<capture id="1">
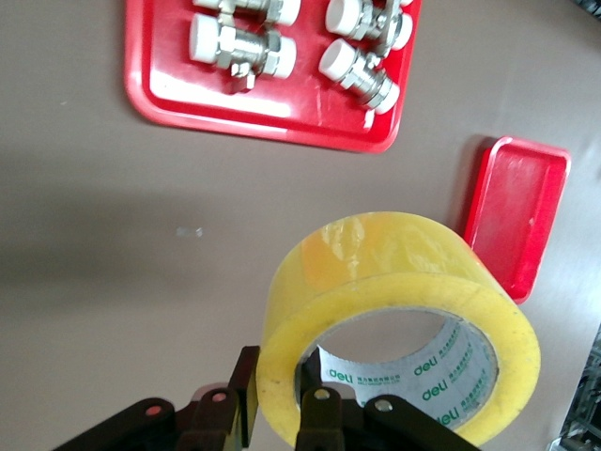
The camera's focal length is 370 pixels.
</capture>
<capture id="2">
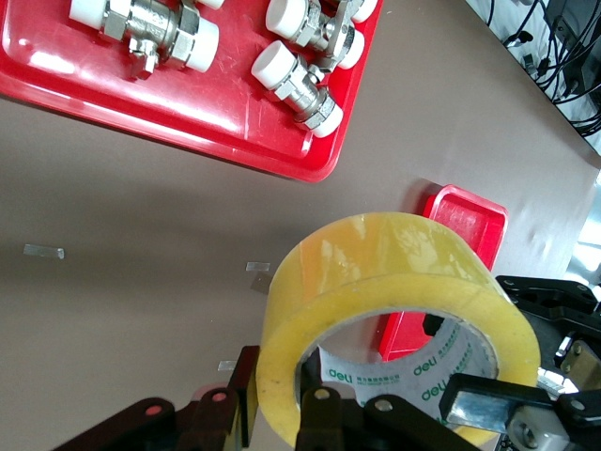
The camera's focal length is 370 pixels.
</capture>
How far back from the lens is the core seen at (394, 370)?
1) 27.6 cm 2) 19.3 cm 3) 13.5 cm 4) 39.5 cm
2) 19.3 cm
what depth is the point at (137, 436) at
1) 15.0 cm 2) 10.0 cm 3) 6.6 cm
2) 10.0 cm
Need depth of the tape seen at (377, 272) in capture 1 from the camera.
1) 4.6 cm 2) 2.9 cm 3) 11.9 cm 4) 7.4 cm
3) 11.9 cm
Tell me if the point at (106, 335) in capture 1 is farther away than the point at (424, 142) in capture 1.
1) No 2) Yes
1) No
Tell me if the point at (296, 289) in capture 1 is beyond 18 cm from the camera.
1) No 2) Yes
1) No
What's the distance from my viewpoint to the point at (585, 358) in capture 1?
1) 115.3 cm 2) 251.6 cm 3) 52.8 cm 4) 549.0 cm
1) 115.3 cm
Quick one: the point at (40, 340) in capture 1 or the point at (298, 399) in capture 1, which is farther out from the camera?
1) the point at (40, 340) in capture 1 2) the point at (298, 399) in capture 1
1) the point at (40, 340) in capture 1
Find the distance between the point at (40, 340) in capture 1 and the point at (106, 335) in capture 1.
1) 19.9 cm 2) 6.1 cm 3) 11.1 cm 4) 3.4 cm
2) 6.1 cm
